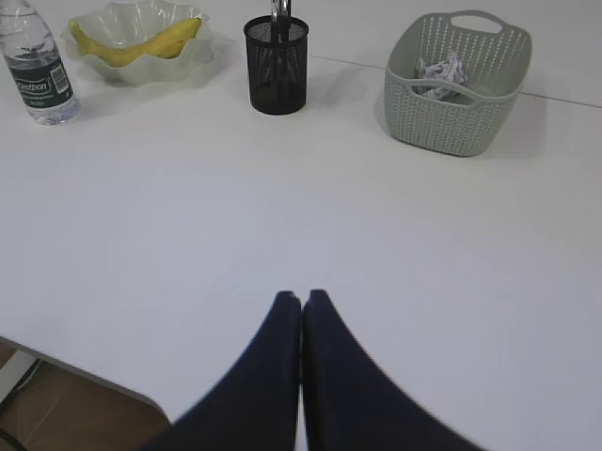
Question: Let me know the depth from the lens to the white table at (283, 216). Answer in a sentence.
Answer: Seen from the camera, the white table at (283, 216) lies at a depth of 48.5 centimetres.

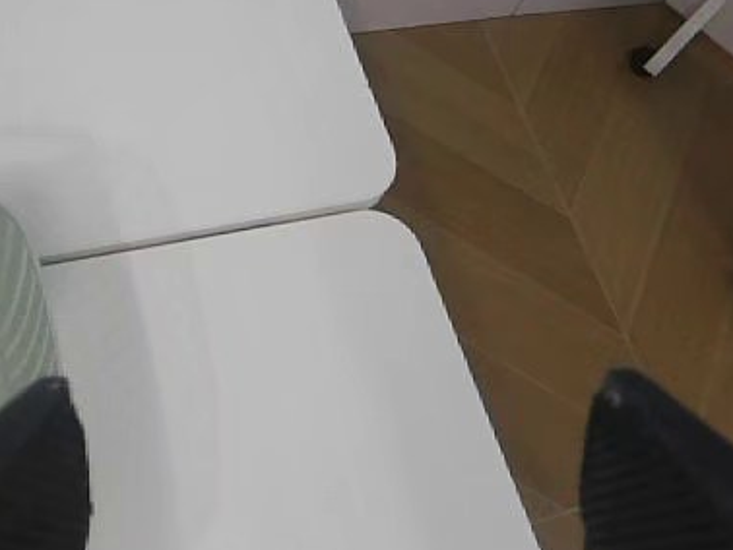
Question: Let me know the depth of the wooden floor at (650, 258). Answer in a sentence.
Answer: Seen from the camera, the wooden floor at (650, 258) lies at a depth of 144.4 centimetres.

